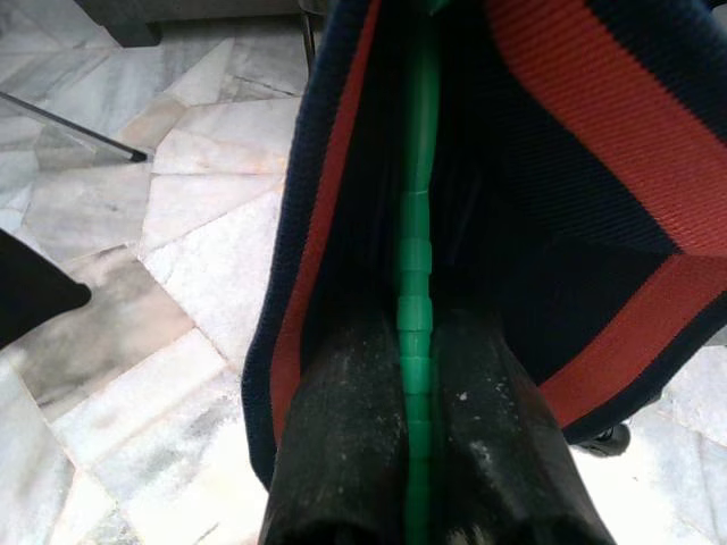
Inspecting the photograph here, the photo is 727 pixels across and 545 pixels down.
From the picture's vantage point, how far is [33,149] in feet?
3.836

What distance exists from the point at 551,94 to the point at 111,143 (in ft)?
3.851

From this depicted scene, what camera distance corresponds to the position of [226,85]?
1184mm

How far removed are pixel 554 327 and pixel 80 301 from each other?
1.012 metres

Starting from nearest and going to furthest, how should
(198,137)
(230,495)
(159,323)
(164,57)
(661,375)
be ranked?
(661,375) < (230,495) < (159,323) < (198,137) < (164,57)

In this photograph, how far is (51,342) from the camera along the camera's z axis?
882 mm

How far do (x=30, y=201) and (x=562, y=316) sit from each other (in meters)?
1.305

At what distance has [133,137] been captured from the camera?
3.729 ft

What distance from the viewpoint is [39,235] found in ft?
3.357

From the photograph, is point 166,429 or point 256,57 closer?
point 166,429

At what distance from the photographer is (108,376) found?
0.834 meters

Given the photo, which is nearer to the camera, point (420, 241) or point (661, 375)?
point (420, 241)

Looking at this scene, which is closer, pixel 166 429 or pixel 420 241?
pixel 420 241

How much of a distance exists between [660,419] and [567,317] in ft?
2.518

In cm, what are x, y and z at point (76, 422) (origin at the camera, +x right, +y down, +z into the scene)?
(-50.7, 25.8, 79.8)

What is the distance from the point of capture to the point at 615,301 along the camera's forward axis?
93 mm

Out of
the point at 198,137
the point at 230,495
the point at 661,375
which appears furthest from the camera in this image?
the point at 198,137

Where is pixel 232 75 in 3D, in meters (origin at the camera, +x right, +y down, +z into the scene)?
(-0.349, -0.537, 1.201)

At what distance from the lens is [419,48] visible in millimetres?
68

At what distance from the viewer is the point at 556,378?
0.359 feet

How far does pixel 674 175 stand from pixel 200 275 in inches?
36.88

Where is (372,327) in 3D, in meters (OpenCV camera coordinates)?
(0.001, 0.008, 0.067)

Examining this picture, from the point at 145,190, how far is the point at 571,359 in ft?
3.652
